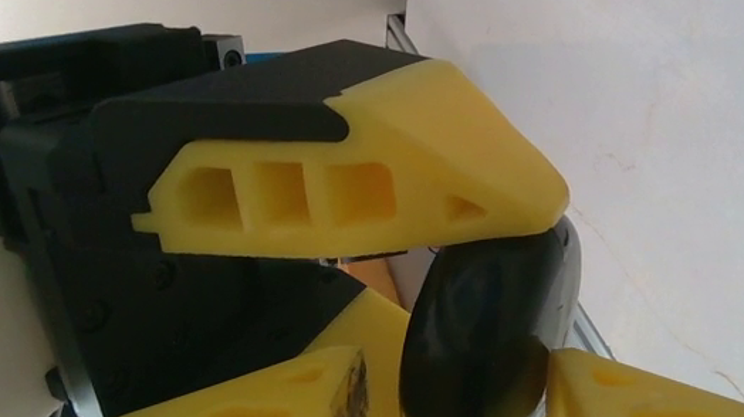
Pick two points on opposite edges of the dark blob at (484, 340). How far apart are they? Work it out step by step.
Actual span ≈ 2.2 cm
Edge pixels: (410, 319), (547, 358)
Apparent span = √((547 - 410)² + (358 - 319)²) = 142 px
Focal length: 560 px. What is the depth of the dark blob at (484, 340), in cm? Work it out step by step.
Distance = focal length · actual span / apparent span = 560 · 2.2 / 142 = 8.7 cm
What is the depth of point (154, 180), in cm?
8.5
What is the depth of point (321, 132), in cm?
7.9
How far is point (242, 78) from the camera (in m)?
0.091
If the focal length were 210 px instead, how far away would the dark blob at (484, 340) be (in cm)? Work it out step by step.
Distance = focal length · actual span / apparent span = 210 · 2.2 / 142 = 3.3 cm
